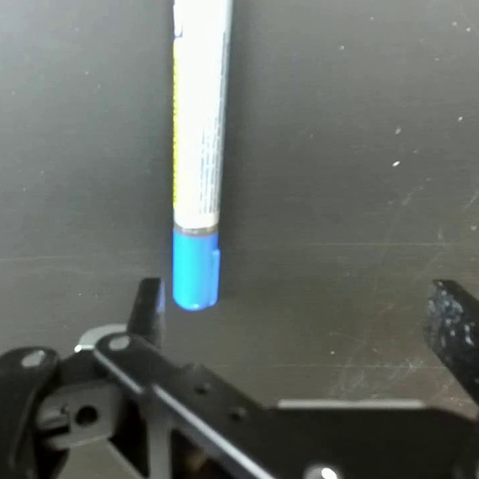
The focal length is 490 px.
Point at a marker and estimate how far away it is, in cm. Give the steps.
Position in the image: (199, 133)
Opposite edges: (173, 155), (223, 155)
Apparent size = 223 - 173 = 50 px
Actual size: about 1.9 cm
Distance = focal length * actual size / apparent size = 490 * 1.9 / 50 = 18.6 cm
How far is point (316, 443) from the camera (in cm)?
7.6
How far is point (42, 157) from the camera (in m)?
0.190
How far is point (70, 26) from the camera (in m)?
0.171
